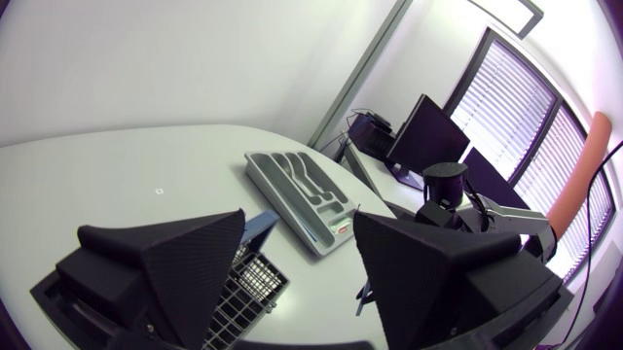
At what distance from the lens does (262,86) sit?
874mm

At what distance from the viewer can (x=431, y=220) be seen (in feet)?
0.699

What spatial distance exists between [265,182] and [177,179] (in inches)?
8.97

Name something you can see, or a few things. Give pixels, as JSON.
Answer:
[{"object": "grey drawer organizer", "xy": [303, 190]}]

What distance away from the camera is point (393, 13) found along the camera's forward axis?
2.466 ft

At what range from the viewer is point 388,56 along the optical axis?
5.377 ft

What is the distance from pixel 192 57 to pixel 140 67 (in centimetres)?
16.5

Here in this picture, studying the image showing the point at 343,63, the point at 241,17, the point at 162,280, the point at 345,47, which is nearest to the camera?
the point at 162,280

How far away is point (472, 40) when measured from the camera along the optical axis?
149.5cm

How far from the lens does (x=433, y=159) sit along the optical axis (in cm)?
135.4

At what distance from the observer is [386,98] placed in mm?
2007

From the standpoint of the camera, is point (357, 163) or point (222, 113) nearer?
point (222, 113)

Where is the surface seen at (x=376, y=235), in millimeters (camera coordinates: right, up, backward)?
(29, -31, -80)

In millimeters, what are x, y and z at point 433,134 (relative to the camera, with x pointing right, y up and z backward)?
(843, 154, -1235)

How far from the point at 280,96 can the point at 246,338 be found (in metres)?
0.957

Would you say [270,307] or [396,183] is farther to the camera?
[396,183]

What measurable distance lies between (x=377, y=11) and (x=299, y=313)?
147.5 centimetres

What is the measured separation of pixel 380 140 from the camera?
1.410 meters
